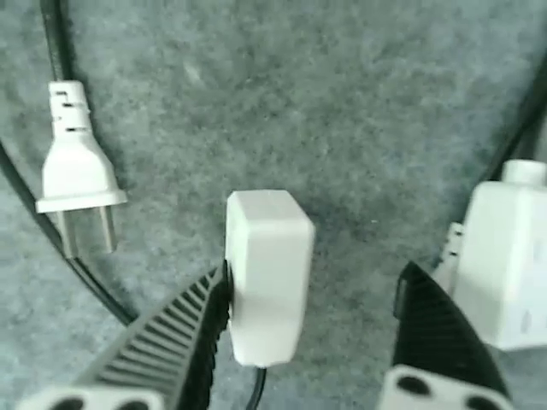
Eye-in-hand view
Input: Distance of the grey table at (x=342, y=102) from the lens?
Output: 11.7cm from the camera.
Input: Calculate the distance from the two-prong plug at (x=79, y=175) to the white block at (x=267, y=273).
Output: 6.1cm or so.
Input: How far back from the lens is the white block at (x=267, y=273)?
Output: It's about 11.0cm away.
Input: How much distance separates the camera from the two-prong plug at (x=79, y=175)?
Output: That's 11.3cm.
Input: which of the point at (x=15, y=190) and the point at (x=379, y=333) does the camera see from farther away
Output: The point at (x=379, y=333) is the more distant one.
